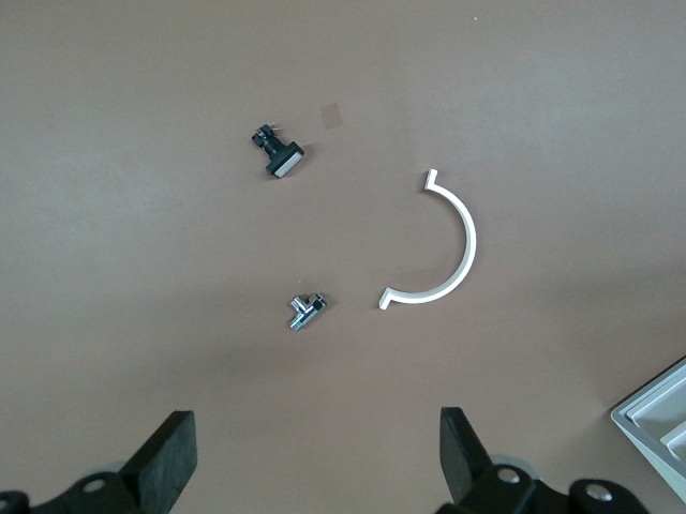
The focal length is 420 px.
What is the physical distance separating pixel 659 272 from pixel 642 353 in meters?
0.116

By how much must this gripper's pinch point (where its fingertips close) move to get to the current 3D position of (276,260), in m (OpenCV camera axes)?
(-0.086, -0.064, 0.407)

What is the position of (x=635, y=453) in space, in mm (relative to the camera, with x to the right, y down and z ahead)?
(418, 278, 596)

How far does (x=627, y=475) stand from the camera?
601 mm

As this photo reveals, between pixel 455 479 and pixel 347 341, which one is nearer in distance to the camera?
pixel 455 479

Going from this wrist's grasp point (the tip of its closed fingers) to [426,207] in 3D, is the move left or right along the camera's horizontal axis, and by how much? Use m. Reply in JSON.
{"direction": "right", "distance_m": 0.116}

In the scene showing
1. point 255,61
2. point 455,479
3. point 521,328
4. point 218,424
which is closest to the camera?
point 455,479

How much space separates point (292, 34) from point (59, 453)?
69.5 centimetres

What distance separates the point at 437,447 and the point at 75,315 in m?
0.559

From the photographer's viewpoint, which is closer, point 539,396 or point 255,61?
point 255,61

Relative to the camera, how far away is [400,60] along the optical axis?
1.731 feet

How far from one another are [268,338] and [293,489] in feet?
0.787

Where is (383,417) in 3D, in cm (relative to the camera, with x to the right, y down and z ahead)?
(5.3, 22.6, 60.1)

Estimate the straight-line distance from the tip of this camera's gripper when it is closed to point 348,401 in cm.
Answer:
45.6

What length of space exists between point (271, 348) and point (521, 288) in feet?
1.171

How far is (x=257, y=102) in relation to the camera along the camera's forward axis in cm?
54.1

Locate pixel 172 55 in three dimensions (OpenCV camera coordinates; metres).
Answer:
(-0.227, -0.269, 0.536)

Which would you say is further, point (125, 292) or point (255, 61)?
point (125, 292)

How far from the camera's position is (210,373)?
59.9 cm

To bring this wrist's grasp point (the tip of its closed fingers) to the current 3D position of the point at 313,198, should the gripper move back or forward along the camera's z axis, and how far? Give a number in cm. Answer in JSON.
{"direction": "forward", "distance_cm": 39.3}

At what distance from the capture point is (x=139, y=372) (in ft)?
1.978

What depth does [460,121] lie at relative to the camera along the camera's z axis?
53.6 centimetres

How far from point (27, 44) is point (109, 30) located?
11.1 centimetres

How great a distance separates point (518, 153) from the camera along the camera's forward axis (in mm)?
540

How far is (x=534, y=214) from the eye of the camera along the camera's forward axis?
1.806ft

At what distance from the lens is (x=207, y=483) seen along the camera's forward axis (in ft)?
2.053

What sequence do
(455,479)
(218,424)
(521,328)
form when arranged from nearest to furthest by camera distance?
(455,479) < (521,328) < (218,424)
